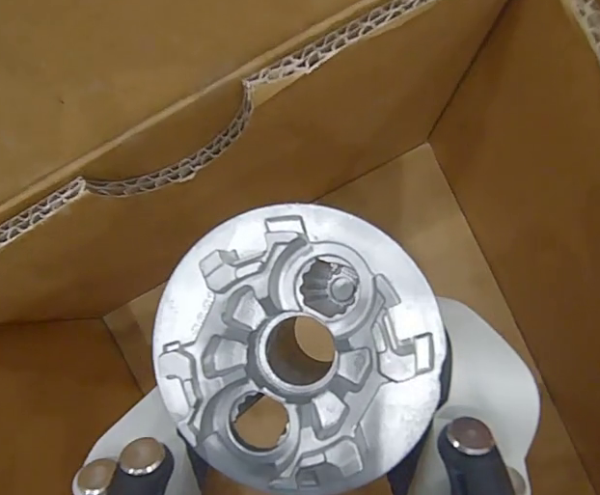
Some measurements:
**For this image, is the camera closer to the point at column 100, row 217 or not, when compared with the point at column 427, row 376?**
No.

**What's the distance from my viewpoint to the point at column 467, row 472? Roughly is fine. Say it as you would aloud.**
Seven centimetres.

**Which of the point at column 160, row 492 and the point at column 488, row 181 is at the greater distance from the camera?**
The point at column 488, row 181.

**I want to know how far the point at column 543, row 341 is from the camera. Roughly is fine. Say it as you would aloud.**
Twenty-three centimetres.

**The point at column 427, row 376 to the point at column 543, row 341, how far? Roughly is fine. Say it as you would aloud.**
Eighteen centimetres.

**How far is the point at column 384, row 364 from me, looking through this camera? Roughly is fine. Say it as you would aloud.**
Nine centimetres.

